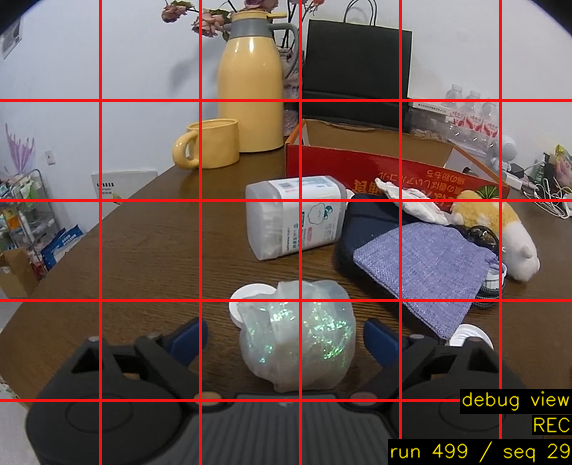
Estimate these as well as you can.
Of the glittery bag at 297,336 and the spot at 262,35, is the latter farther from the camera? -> Yes.
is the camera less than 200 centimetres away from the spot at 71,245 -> Yes.
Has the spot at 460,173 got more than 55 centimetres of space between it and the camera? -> No.
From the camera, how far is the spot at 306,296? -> Depth: 13.1 centimetres.
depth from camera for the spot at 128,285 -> 21.2 centimetres, roughly.
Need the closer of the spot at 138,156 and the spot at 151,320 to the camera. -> That would be the spot at 151,320.
